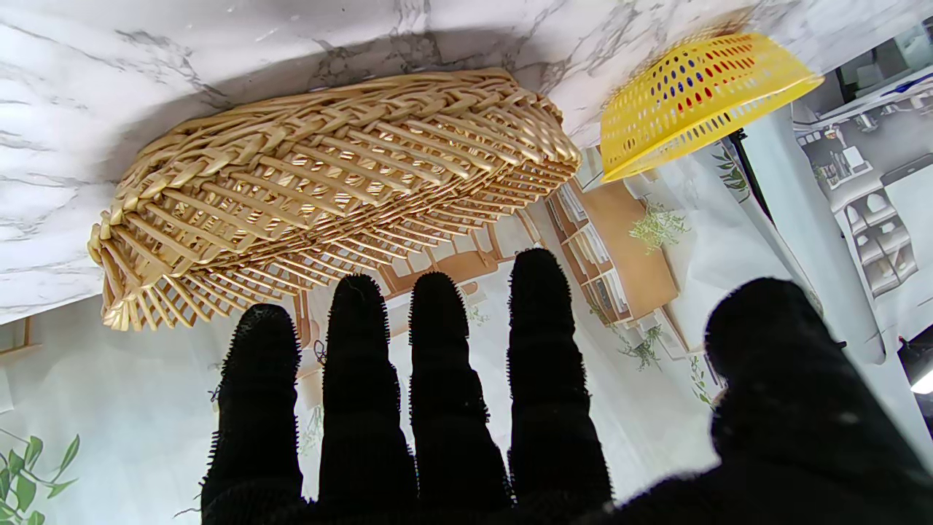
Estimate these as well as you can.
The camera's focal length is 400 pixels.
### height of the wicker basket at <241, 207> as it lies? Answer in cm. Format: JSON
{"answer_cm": 7.2}

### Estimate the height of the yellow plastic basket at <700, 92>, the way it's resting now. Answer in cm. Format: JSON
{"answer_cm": 7.2}

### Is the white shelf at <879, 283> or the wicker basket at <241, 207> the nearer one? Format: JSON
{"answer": "wicker basket"}

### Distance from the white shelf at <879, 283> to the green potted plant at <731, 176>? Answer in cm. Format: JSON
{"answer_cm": 129.5}

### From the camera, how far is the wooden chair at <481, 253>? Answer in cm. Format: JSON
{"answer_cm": 83.9}

